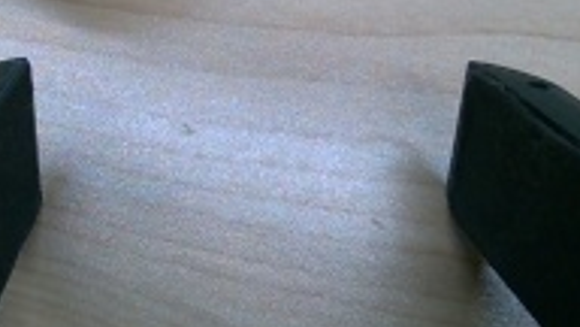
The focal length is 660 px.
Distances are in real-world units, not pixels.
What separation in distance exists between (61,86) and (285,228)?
1.77 inches

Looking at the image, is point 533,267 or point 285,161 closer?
point 533,267

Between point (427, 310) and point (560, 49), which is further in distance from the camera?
point (560, 49)

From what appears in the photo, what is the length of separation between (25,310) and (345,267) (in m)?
0.05

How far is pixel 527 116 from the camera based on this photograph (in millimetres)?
80

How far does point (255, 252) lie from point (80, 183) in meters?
0.03

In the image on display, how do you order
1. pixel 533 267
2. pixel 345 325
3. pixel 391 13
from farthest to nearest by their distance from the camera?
1. pixel 391 13
2. pixel 345 325
3. pixel 533 267

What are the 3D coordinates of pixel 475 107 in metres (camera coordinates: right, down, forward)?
(0.024, -0.007, 0.089)

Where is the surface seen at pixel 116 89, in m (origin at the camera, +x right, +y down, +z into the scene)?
(-0.030, -0.013, 0.110)

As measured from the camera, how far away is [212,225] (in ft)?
0.34

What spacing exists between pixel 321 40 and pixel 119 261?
0.173 ft

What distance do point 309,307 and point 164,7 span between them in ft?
0.19

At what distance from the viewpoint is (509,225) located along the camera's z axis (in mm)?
85

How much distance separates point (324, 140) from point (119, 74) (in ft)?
0.12

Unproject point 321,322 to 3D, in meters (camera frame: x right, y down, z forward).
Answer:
(0.004, 0.023, 0.101)

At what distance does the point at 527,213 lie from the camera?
8.2cm

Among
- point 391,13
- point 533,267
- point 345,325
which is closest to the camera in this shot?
point 533,267

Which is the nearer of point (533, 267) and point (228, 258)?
point (533, 267)

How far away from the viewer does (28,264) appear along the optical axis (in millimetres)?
98

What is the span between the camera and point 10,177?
7.9 cm

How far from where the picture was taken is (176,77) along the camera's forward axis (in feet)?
0.37

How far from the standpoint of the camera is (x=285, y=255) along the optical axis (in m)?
0.10

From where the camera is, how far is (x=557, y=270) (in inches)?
3.07
